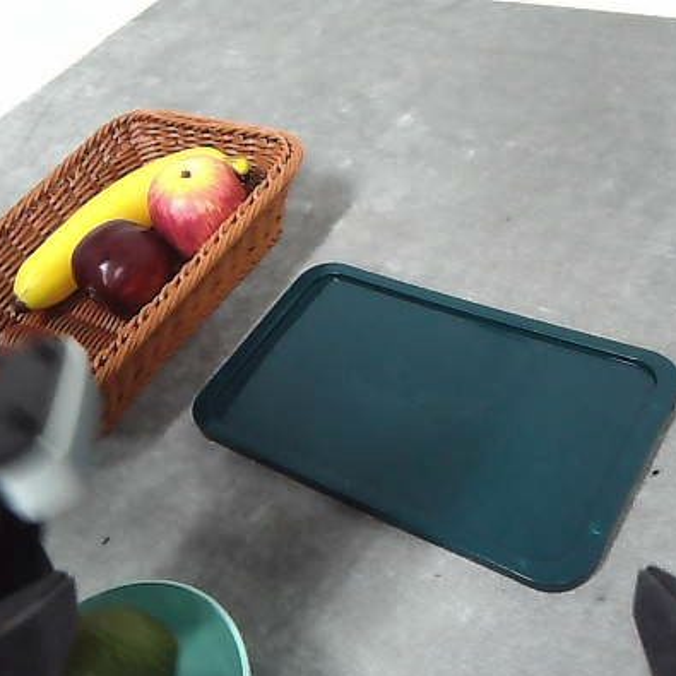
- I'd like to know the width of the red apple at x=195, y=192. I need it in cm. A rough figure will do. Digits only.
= 7
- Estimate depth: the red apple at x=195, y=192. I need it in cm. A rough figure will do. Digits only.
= 53
